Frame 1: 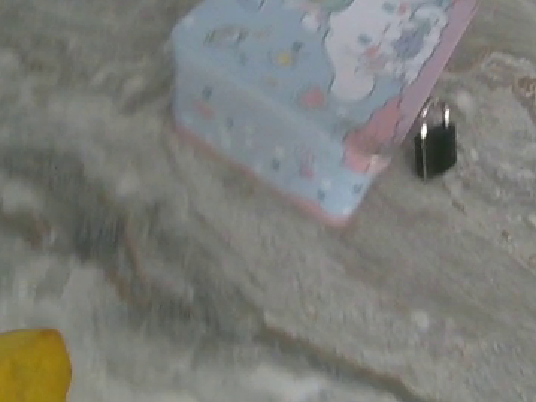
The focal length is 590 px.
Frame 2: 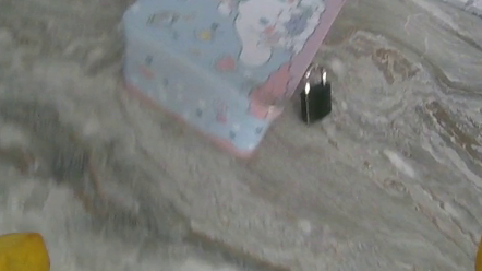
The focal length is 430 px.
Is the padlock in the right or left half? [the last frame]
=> right
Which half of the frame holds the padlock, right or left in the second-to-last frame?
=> right
